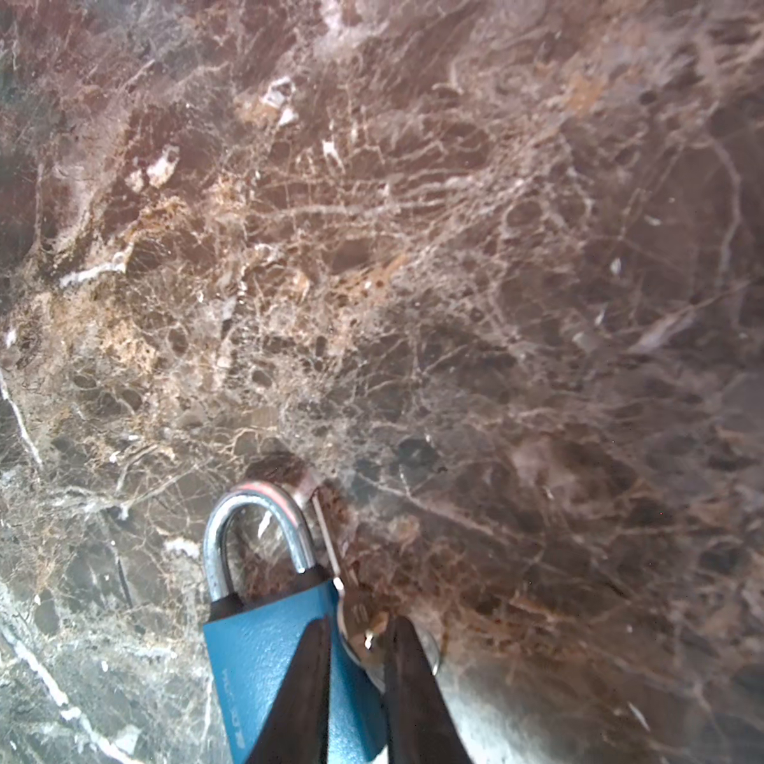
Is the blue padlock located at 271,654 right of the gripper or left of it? left
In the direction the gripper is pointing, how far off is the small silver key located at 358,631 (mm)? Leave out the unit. 12
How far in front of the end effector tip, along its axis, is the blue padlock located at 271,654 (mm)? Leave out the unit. 8
